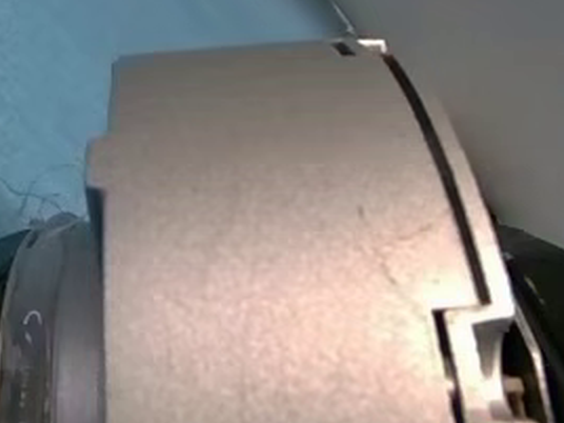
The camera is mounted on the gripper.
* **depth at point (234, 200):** 71 millimetres.
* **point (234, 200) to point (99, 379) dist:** 19 millimetres.
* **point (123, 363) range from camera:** 64 millimetres.
